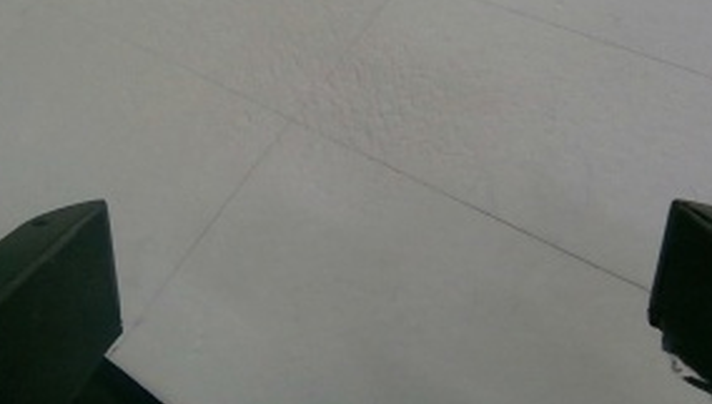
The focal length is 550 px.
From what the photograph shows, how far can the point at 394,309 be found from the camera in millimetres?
177

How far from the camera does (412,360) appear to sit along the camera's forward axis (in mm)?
170

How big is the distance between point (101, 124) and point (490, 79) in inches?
6.33

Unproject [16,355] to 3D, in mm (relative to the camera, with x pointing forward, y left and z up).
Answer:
(63, 40, -18)

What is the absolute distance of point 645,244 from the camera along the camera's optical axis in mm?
181

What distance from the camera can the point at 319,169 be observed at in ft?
0.667

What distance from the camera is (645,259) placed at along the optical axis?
0.587ft

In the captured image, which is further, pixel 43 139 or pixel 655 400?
pixel 43 139

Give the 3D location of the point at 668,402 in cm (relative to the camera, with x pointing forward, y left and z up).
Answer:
(16.0, -8.9, -5.7)

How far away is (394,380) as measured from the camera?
167 millimetres

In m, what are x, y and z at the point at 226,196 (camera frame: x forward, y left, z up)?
(0.201, 0.048, 0.002)

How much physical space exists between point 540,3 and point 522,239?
0.364 feet

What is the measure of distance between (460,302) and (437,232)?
2.5cm

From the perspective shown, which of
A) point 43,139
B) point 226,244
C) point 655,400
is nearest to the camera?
point 655,400

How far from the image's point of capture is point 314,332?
17.5cm

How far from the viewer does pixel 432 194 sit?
0.195m

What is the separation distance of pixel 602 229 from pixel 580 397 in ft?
0.182

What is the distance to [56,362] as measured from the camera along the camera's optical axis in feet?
0.234

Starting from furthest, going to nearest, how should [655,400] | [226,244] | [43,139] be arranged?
[43,139] > [226,244] > [655,400]

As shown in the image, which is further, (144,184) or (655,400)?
(144,184)

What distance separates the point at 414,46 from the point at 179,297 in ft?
0.447

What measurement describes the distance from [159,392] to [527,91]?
0.170m

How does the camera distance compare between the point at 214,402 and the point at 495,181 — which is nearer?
the point at 214,402
